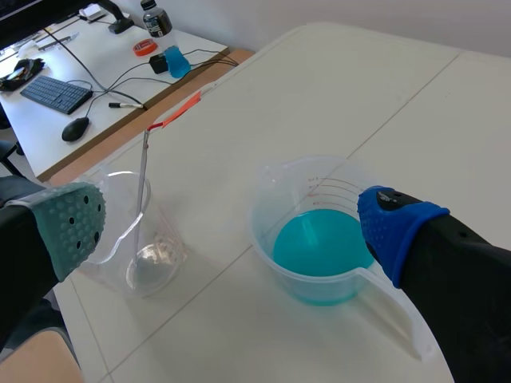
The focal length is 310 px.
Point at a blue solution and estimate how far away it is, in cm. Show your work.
Location: (178, 65)
Endpoints: (168, 67), (183, 56)
Span in the image = sqrt((183 - 168)^2 + (67 - 56)^2) = 19 px
Physical span: about 5.9 cm
Depth = focal length * physical span / span in the image = 310 * 5.9 / 19 = 96.3 cm
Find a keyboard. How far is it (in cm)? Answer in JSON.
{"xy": [57, 95], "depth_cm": 109.3}
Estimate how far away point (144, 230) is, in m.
0.24
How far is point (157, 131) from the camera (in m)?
0.46
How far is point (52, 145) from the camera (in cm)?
91.3
